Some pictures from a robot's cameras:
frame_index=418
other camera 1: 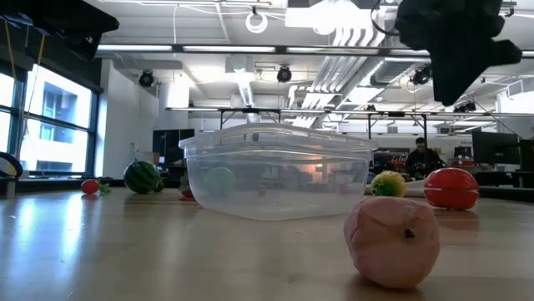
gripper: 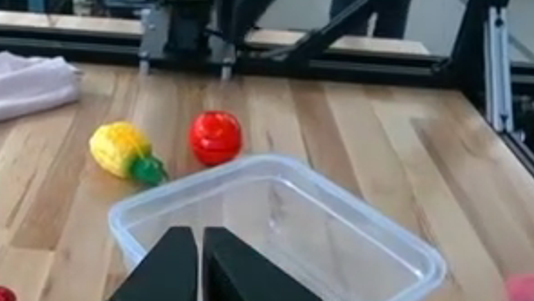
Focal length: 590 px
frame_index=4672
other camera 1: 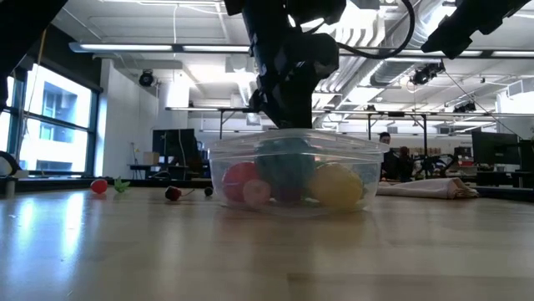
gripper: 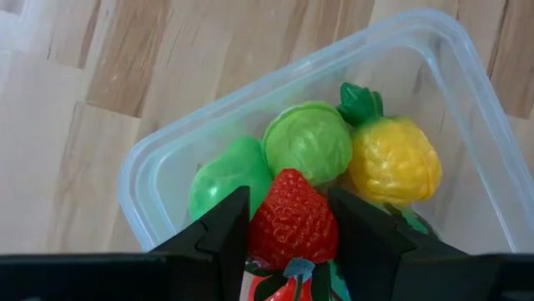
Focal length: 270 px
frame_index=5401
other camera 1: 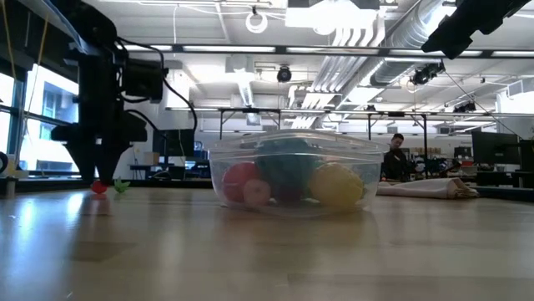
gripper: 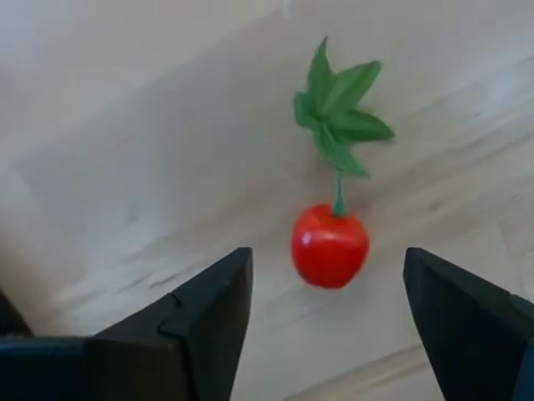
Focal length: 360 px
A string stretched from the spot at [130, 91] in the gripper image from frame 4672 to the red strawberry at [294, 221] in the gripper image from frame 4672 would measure 15.5 cm.
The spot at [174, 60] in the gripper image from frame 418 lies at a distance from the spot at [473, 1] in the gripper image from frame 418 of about 37.3 cm.
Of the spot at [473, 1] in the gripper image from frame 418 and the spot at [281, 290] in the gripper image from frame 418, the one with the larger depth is the spot at [473, 1] in the gripper image from frame 418.
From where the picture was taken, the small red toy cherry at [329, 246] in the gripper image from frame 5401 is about 10.8 cm away.
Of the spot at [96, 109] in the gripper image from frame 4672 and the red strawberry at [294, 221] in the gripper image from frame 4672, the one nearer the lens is the red strawberry at [294, 221] in the gripper image from frame 4672.
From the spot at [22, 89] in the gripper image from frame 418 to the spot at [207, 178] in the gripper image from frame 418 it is 31.1 cm.
